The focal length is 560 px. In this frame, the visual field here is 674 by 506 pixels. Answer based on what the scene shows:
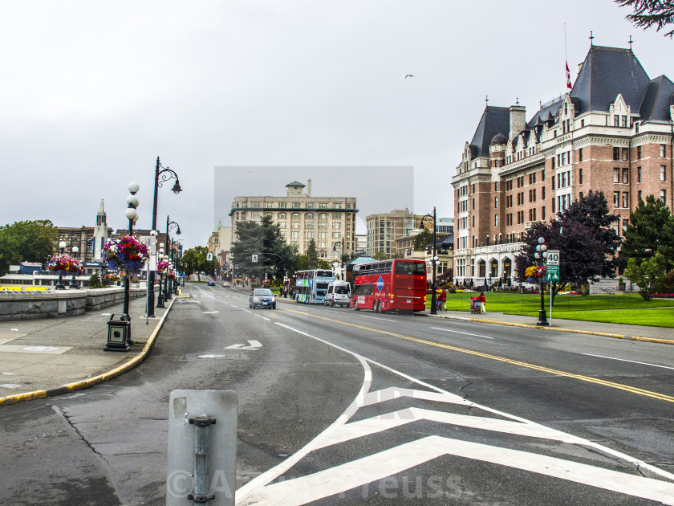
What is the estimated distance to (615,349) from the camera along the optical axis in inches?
698

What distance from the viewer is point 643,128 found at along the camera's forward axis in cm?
7048

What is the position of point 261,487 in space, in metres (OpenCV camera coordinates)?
(-0.66, 2.06, 4.88)

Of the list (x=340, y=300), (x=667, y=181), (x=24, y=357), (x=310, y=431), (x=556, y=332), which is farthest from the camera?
(x=667, y=181)

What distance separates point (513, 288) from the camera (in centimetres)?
8078

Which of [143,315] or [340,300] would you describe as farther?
[340,300]

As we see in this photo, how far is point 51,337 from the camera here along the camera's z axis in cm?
1589

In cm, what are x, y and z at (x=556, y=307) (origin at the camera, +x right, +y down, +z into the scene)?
(1814, 450, 4703)

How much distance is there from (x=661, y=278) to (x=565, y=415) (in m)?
43.8

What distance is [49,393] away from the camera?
8.73m

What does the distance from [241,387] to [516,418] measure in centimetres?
478

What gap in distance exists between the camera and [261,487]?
4883 mm

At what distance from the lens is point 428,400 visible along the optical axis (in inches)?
351

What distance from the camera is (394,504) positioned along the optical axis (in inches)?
181

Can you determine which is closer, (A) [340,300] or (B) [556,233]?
(B) [556,233]

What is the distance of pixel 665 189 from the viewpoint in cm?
6995

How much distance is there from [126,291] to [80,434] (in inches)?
378

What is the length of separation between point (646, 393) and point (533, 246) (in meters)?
45.6

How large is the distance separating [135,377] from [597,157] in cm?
7245

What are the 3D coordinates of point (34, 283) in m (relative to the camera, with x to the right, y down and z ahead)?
(-42.07, 4.30, 75.84)

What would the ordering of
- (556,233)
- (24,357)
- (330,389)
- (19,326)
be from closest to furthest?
(330,389)
(24,357)
(19,326)
(556,233)

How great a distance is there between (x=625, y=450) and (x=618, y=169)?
246 feet

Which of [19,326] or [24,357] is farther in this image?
[19,326]
